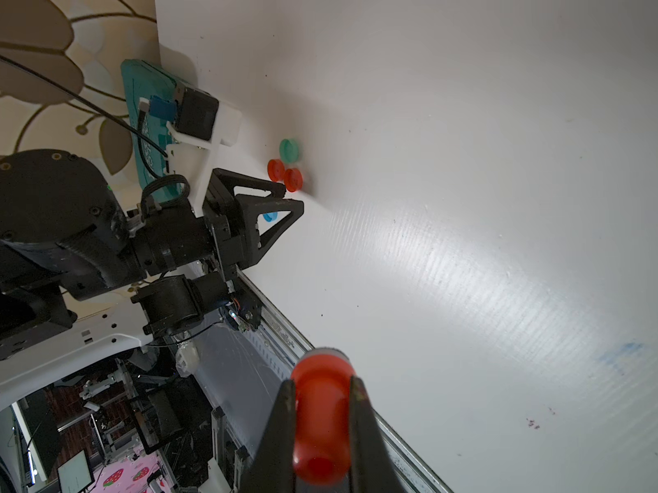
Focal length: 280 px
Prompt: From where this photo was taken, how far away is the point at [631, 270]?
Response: around 15.9cm

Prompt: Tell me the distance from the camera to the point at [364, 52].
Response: around 21.9cm

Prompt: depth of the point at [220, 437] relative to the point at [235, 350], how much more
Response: around 24.4cm

